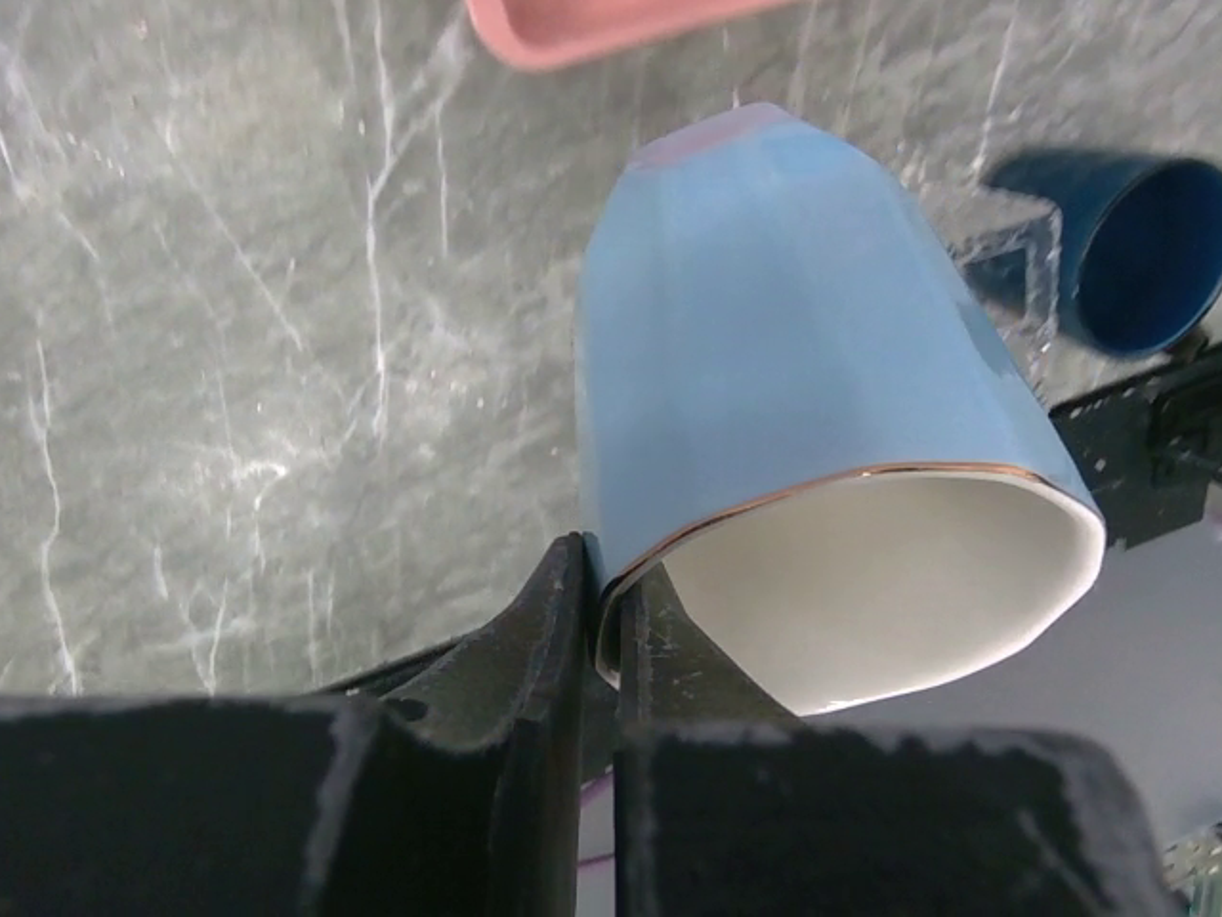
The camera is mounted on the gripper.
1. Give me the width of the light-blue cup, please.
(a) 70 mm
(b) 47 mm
(a)
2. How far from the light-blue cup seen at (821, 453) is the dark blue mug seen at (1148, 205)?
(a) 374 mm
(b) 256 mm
(a)
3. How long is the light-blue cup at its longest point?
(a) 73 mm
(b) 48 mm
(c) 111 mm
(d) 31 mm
(c)
